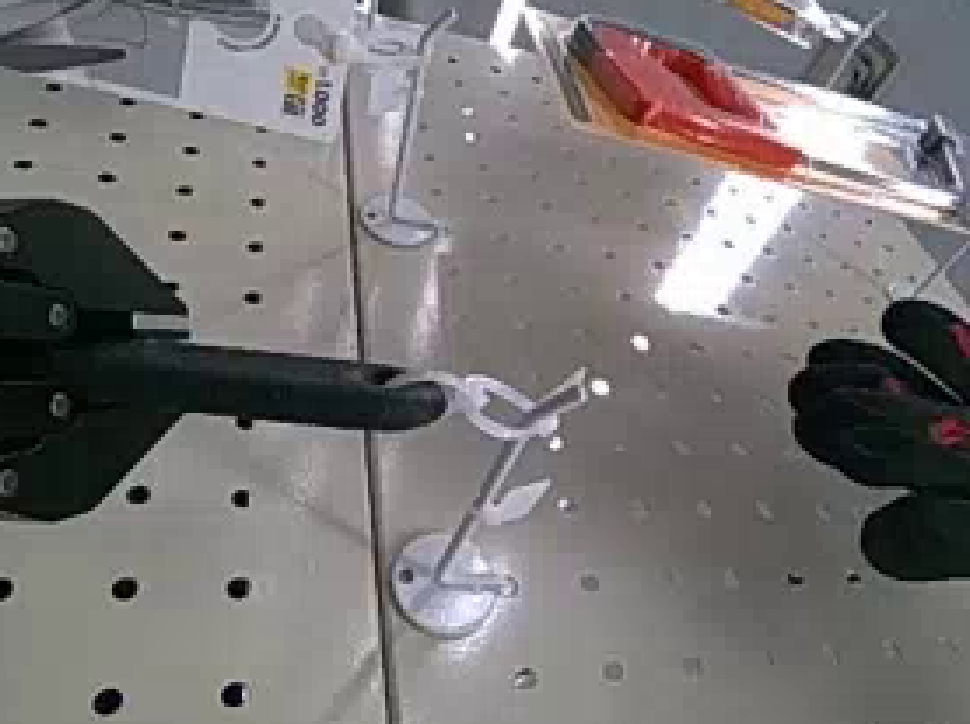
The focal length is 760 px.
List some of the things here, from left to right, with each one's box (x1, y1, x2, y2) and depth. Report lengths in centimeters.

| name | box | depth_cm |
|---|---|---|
| white pegboard hook | [357, 10, 459, 248] | 33.8 |
| white pegboard hook | [392, 367, 588, 640] | 22.8 |
| red packaged tool | [571, 21, 805, 175] | 30.7 |

